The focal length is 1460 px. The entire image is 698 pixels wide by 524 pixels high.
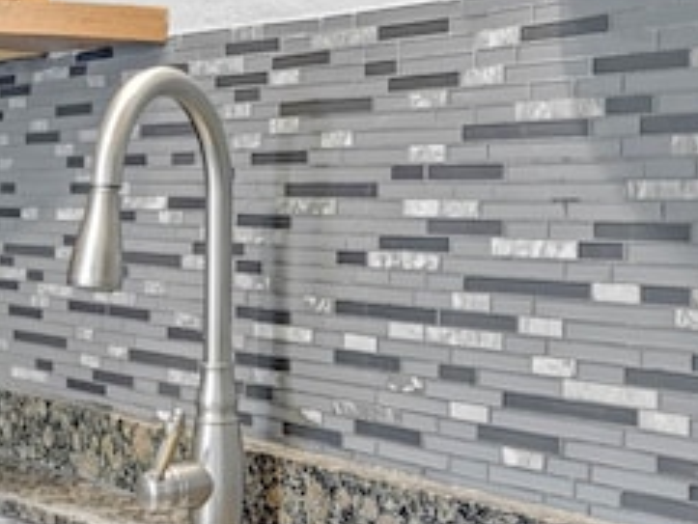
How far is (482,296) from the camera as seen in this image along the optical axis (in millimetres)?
1230

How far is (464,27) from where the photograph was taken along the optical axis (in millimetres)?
1245

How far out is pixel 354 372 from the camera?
135 centimetres

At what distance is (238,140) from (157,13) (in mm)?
204

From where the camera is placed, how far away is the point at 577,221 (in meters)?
1.15

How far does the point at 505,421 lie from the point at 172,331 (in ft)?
1.64

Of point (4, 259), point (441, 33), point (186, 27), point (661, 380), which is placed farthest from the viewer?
point (4, 259)

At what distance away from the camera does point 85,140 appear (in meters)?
1.74

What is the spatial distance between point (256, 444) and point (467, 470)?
284 mm

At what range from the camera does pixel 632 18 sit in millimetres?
1105

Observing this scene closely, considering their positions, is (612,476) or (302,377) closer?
(612,476)

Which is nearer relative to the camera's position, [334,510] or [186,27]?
[334,510]

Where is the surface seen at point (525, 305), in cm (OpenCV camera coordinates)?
(14, 4, 119)

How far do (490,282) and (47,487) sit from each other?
0.66m

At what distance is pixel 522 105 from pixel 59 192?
77cm

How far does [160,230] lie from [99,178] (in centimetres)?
42

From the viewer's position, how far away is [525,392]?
1185 mm

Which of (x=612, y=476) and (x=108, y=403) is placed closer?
(x=612, y=476)

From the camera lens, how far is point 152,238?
1608 mm

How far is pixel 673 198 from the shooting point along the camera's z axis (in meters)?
1.07

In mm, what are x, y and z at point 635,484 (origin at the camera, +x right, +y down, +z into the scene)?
(215, 167, 1094)

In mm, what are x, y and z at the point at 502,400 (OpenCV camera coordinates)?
(127, 115, 1205)

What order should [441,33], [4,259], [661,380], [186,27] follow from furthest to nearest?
[4,259]
[186,27]
[441,33]
[661,380]
